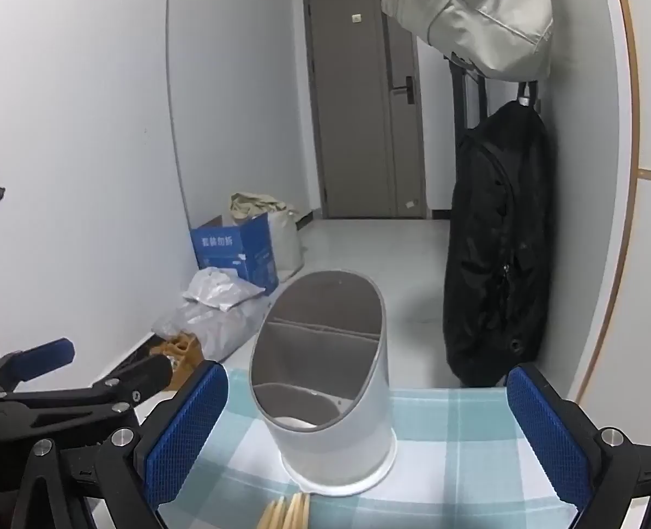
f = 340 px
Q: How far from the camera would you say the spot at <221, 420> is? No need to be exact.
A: 0.35 m.
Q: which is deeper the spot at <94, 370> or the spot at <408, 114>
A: The spot at <408, 114>.
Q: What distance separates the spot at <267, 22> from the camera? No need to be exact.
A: 1.82 m.
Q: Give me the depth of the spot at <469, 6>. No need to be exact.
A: 0.28 m.
